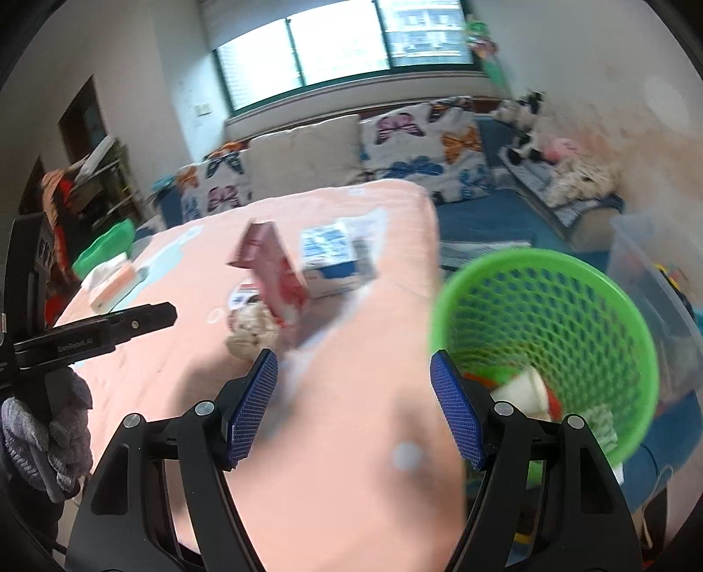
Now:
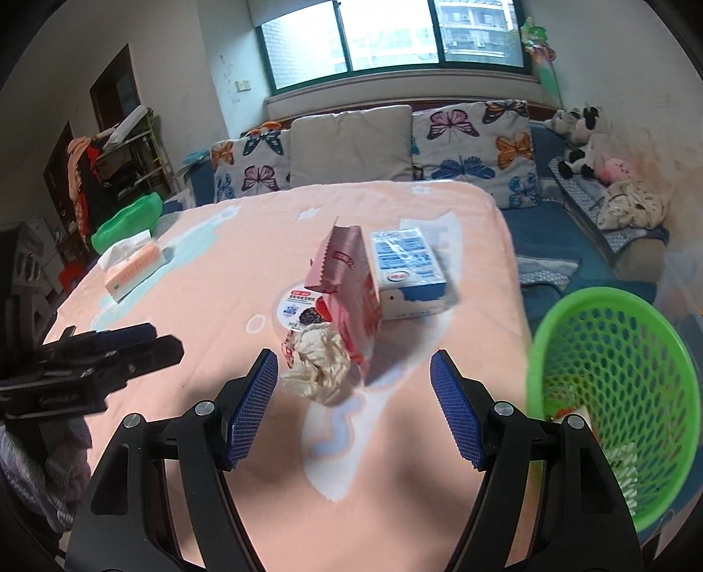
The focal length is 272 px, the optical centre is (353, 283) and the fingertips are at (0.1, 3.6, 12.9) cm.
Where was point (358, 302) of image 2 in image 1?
[271, 276]
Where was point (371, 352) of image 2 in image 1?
[294, 320]
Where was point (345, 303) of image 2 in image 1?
[260, 277]
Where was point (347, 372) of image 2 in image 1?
[278, 338]
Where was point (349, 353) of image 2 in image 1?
[276, 321]
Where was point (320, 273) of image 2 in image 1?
[238, 256]
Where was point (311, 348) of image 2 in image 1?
[247, 319]
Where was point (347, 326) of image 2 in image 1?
[267, 296]
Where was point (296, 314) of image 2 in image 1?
[242, 301]
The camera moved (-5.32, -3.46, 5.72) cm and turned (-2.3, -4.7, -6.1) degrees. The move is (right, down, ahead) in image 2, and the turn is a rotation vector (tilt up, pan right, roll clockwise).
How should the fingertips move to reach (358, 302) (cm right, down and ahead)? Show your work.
In image 1: (271, 276)
Lens distortion: small
With the camera's turn undone = (271, 276) rotated by (2.3, 4.7, 6.1) degrees = (296, 258)
Parallax in x = 296 - 358 = -62 px
Pixels from centre = 296 - 353 = -57 px
Depth = (focal length · move right - pixels from centre · move ahead) / parallax = (272 · (-5.32) - (-57) · 5.72) / (-62) = (-1447.04 - (-326.04)) / (-62) = -1121 / (-62) = 18.1 cm
Right of the camera = (x - centre x) · depth / focal length = (358 - 353) · 18.1 / 272 = 0.3 cm
Down from the camera = (y - centre y) · depth / focal length = (302 - 283) · 18.1 / 272 = 1.3 cm
Offset = (right, down, depth) - fingertips = (0.3, 1.3, 18.1) - (0.1, 3.6, 12.9) = (0.2, -2.3, 5.2) cm
Between the fingers? no
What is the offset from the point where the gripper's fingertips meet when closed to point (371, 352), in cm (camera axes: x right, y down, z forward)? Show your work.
In image 1: (294, 320)
Lens distortion: small
With the camera's turn undone = (294, 320) rotated by (2.3, 4.7, 6.1) degrees = (314, 303)
Parallax in x = 314 - 371 = -57 px
Pixels from centre = 314 - 353 = -39 px
Depth = (focal length · move right - pixels from centre · move ahead) / parallax = (272 · (-5.32) - (-39) · 5.72) / (-57) = (-1447.04 - (-223.08)) / (-57) = -1223.96 / (-57) = 21.5 cm
Right of the camera = (x - centre x) · depth / focal length = (371 - 353) · 21.5 / 272 = 1.4 cm
Down from the camera = (y - centre y) · depth / focal length = (352 - 283) · 21.5 / 272 = 5.5 cm
Offset = (right, down, depth) - fingertips = (1.4, 5.5, 21.5) - (0.1, 3.6, 12.9) = (1.3, 1.9, 8.6) cm
Between the fingers? no
